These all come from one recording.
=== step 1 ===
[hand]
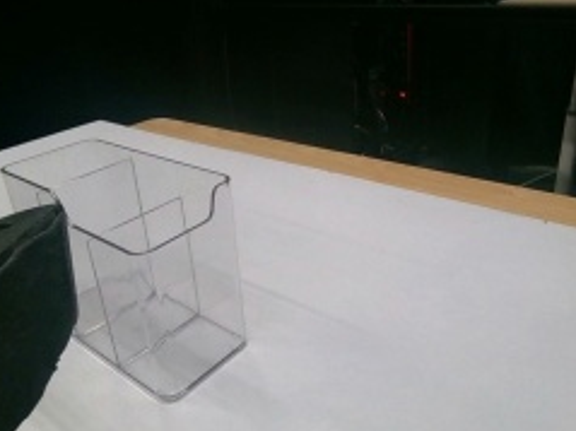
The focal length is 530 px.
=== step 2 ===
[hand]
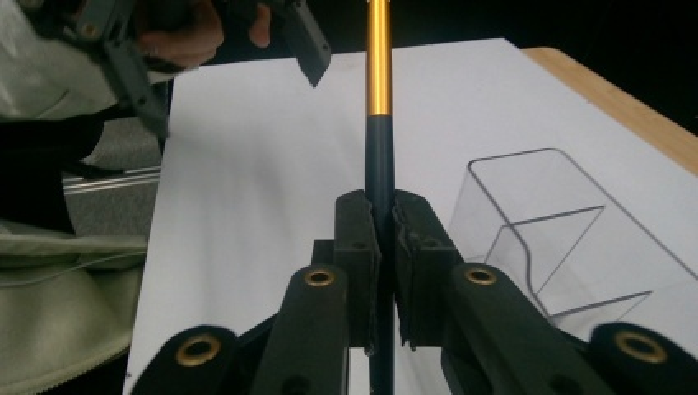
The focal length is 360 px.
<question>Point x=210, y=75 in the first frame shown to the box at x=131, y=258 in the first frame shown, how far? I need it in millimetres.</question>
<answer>Somewhere around 1410 mm.</answer>
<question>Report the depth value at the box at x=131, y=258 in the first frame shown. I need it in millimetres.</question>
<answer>I'd say 226 mm.</answer>
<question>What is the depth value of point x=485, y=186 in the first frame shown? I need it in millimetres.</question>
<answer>Estimated at 503 mm.</answer>
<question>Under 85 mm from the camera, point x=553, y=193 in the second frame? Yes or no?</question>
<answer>No</answer>
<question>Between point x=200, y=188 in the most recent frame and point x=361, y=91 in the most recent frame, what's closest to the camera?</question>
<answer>Point x=200, y=188 in the most recent frame, I think.</answer>
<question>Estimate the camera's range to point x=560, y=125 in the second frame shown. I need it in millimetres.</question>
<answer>The depth is 404 mm.</answer>
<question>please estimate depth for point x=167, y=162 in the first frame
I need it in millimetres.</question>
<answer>287 mm or so.</answer>
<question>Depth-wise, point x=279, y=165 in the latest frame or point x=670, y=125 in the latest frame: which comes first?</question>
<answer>Point x=279, y=165 in the latest frame, it seems.</answer>
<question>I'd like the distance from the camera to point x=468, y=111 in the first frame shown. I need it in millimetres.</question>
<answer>1774 mm, roughly.</answer>
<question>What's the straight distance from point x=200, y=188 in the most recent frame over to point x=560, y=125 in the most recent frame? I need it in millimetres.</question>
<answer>approx 390 mm</answer>
